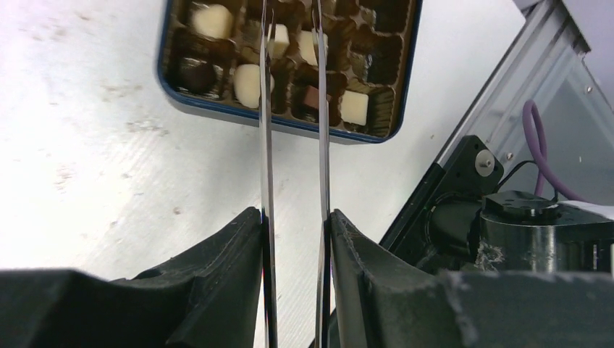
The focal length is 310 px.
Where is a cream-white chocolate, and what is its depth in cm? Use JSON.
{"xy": [248, 70], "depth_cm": 24.1}
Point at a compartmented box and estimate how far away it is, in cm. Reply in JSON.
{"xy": [210, 43], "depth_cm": 21.9}
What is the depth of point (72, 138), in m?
0.226
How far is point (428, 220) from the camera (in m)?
0.325
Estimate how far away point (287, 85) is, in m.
0.240
